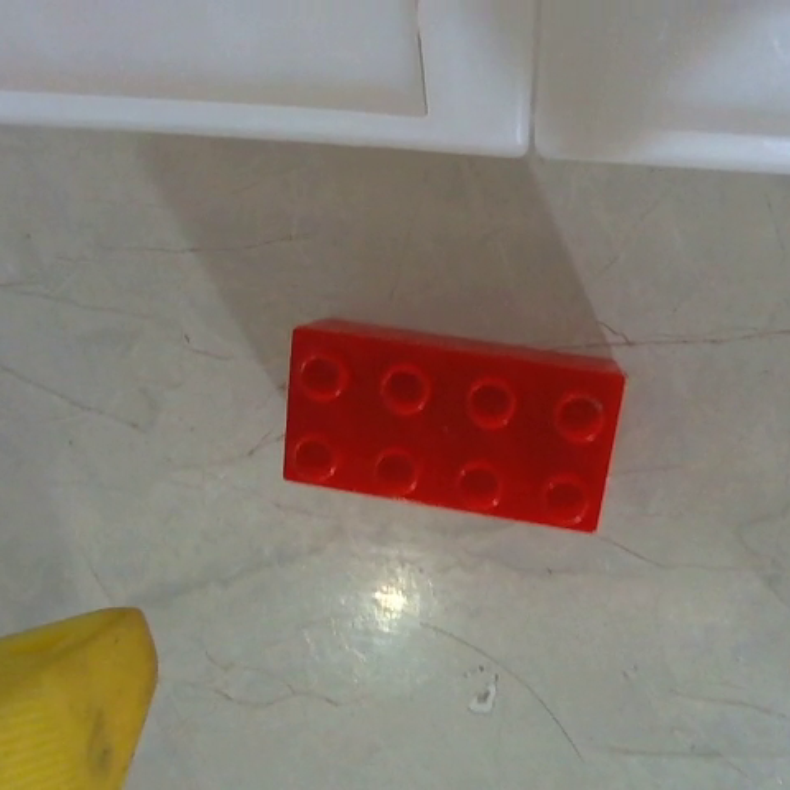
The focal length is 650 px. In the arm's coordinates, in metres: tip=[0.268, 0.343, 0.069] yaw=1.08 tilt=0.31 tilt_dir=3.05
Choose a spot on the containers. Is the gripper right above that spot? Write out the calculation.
Containers: at (479, 101)
Going straight down, the gripper lands at: (501, 511)
Gap right in the picture ≈ 0.000 m
Gap up in the picture ≈ 0.076 m
Picture right, in the arm's axes = (cos(yaw), sin(yaw)) = (cos(1.08), sin(1.08)) = (0.471, 0.882)
Picture up, in the arm's axes = (-sin(yaw), cos(yaw)) = (-0.882, 0.471)
Move = gap right × picture right + gap up × picture up = 0.000 × (0.471, 0.882) + 0.076 × (-0.882, 0.471) = (-0.067, 0.036) m
Target = tip + move = (0.268, 0.343) + (-0.067, 0.036) = (0.201, 0.379) m
Length of the move = √((-0.067)² + 0.036²) = 0.076 m
Lined up (within 0.02 m)? 0.076 ≥ 0.02, so no
